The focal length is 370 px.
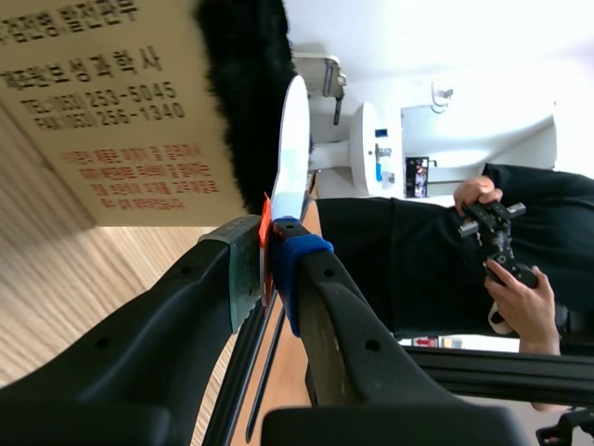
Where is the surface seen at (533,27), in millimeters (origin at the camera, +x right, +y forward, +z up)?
(1116, 1734, 936)

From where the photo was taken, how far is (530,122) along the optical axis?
2330 millimetres

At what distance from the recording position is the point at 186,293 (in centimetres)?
8.0

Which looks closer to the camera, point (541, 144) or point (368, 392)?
point (368, 392)

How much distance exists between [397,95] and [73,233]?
7.974 ft

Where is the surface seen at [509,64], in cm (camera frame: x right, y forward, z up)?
(121.0, 210.4, 91.6)

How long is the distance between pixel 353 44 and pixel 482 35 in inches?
25.66

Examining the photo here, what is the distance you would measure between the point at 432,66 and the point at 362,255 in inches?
67.46

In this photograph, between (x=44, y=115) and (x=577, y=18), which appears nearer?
(x=44, y=115)

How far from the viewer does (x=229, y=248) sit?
0.101 metres

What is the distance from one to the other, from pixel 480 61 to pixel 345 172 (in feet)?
3.306

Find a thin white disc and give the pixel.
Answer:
(292, 150)

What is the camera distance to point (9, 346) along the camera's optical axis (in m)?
0.158

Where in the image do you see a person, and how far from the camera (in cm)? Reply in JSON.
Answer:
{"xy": [501, 252], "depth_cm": 67.0}

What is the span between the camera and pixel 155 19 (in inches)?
4.47

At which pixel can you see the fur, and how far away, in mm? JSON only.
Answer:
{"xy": [246, 93], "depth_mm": 131}

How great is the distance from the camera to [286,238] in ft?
0.362

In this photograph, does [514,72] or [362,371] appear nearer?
[362,371]

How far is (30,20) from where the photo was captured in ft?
0.400

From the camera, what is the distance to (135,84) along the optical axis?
0.131 m
